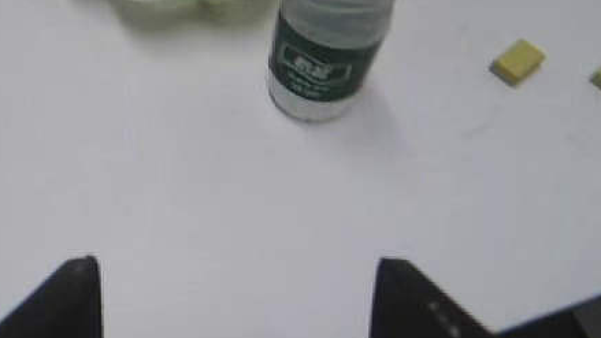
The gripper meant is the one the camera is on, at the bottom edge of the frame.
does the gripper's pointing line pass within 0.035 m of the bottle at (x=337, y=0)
no
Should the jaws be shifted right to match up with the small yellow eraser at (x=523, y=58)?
yes
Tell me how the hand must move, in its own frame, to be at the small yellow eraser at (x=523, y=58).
Right 0.204 m, then down 0.048 m, then forward 0.354 m.
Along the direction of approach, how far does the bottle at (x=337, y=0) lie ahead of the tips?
0.252 m.
